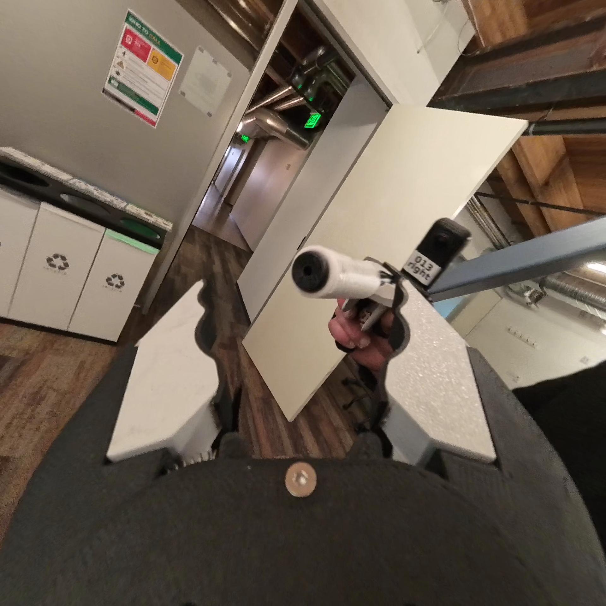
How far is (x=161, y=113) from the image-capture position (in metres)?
1.549

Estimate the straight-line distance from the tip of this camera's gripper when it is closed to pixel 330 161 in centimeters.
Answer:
296.3

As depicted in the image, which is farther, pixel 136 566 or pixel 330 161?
pixel 330 161

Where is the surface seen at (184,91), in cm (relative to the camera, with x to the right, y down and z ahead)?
(-71.9, -127.8, 153.8)

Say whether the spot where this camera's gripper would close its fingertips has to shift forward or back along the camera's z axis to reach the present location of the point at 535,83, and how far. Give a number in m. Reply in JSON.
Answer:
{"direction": "forward", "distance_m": 1.354}

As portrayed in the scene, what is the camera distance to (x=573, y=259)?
1.139m

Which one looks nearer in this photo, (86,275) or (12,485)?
(12,485)

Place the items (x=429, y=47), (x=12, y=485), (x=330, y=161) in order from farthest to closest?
(x=330, y=161) > (x=429, y=47) > (x=12, y=485)

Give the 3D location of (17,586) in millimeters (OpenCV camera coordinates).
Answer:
(-45, 45, 40)

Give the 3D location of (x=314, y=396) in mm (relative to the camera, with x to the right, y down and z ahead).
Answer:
(115, 908, 2460)

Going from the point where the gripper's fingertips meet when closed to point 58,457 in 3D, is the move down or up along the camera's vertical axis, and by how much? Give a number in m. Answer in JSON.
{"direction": "down", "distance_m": 0.050}

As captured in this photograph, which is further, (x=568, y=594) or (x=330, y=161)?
(x=330, y=161)

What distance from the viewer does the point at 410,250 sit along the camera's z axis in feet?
5.244

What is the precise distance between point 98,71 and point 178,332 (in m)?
2.094

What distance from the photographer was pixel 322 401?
8.095ft

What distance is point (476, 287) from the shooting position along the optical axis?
4.724ft

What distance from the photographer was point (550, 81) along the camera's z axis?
4.721ft

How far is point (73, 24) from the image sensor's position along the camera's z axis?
4.166 ft

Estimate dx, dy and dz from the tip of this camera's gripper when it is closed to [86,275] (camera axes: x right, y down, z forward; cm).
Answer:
(-118.6, -13.7, 123.8)

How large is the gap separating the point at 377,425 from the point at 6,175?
1.768 metres

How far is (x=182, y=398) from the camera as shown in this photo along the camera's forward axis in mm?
69

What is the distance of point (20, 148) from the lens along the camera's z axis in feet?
4.651

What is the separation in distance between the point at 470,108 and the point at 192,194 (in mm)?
2180

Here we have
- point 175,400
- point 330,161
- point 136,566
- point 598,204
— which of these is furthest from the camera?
point 598,204

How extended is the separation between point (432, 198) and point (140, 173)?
1874mm

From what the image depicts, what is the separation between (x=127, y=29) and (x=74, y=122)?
0.569 metres

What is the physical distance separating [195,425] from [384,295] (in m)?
0.184
